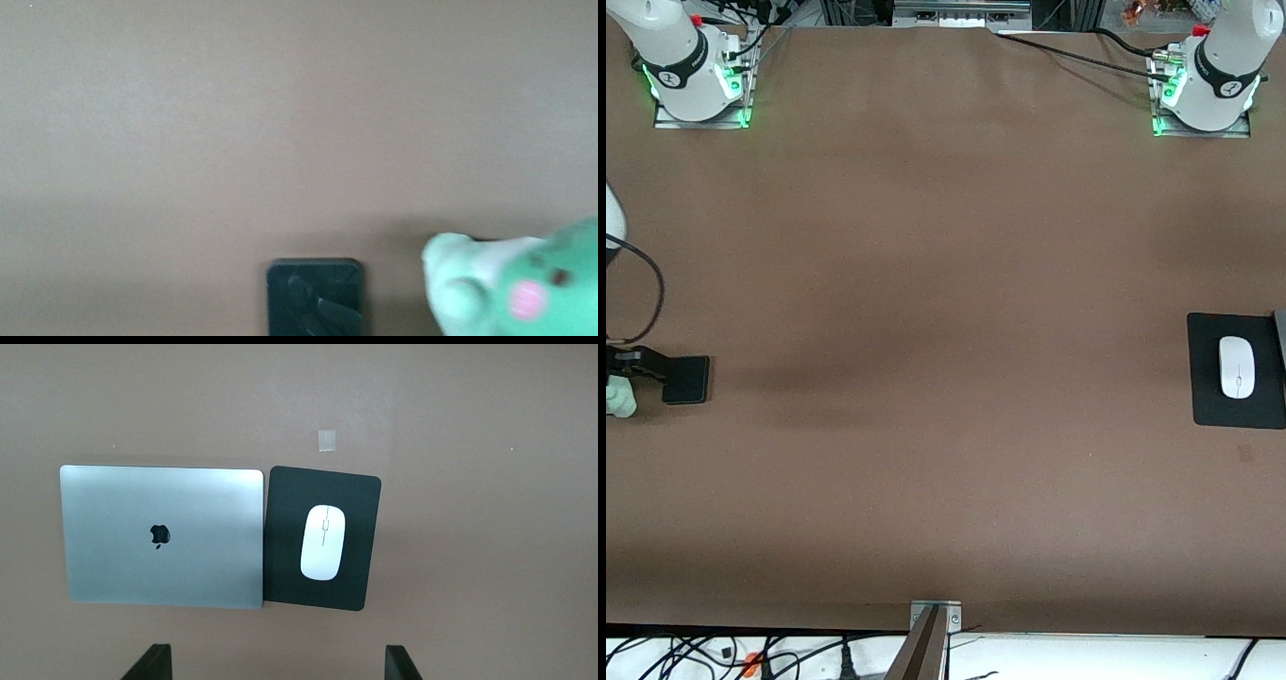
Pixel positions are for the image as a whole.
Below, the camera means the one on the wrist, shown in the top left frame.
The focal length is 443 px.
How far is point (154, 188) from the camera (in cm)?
35.4
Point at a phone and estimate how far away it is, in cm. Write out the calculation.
Pixel: (317, 312)
Edge pixels: (266, 312), (362, 312)
Apparent size = 362 - 266 = 96 px
True size ~ 7.5 cm
Depth = focal length * true size / apparent size = 443 * 7.5 / 96 = 34.6 cm
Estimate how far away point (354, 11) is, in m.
0.325
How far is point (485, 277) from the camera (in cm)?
22.7
